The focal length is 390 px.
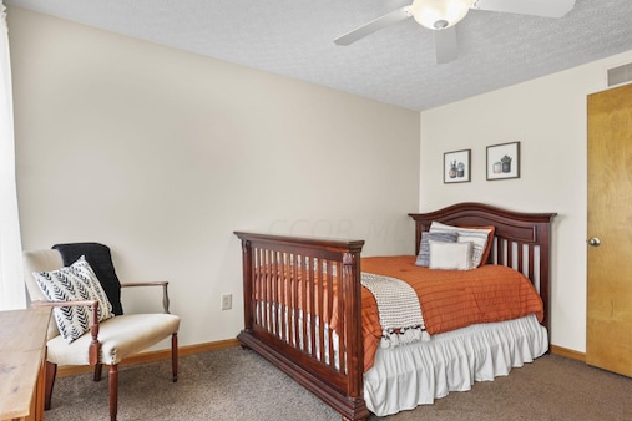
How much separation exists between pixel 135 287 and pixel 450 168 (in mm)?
3018

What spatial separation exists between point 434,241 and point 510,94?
4.84 ft

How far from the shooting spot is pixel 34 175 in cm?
256

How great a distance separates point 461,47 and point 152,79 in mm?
2203

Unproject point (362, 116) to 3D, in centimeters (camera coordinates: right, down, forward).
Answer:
(47, -94, 392)

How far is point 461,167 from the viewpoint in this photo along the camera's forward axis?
3778 millimetres

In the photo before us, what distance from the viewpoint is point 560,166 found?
2.98 m

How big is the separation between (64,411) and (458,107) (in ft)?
12.8

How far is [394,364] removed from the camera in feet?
6.82

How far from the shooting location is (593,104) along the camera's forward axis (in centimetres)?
272

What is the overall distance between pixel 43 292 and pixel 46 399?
58 cm

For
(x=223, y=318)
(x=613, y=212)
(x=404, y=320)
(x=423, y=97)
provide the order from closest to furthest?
(x=404, y=320), (x=613, y=212), (x=223, y=318), (x=423, y=97)

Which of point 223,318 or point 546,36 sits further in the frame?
point 223,318

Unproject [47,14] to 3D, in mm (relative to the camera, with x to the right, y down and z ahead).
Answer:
(-1645, -1208, 2613)

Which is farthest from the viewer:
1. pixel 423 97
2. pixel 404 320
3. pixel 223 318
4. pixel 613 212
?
pixel 423 97

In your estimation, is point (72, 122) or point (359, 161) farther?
point (359, 161)

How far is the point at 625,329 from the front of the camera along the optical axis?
247cm

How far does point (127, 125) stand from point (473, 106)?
299 centimetres

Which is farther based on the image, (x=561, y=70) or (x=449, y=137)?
(x=449, y=137)

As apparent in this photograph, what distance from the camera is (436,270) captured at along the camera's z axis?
2929 mm

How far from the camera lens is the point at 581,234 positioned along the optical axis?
2822 mm

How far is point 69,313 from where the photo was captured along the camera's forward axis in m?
2.09

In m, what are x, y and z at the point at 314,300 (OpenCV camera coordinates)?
(0.00, 0.53, 2.27)
